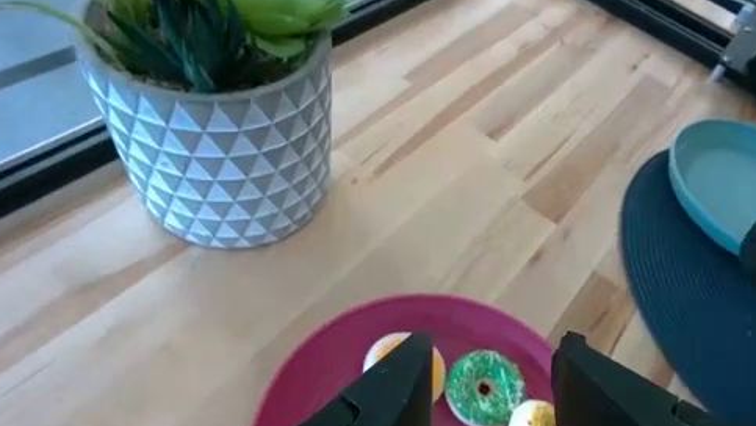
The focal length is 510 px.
The vertical direction in the image that takes the gripper away from the green donut @ (484,390) is up.
For the green donut @ (484,390) versus the magenta plate @ (467,324) in the camera frame, the vertical direction is down.
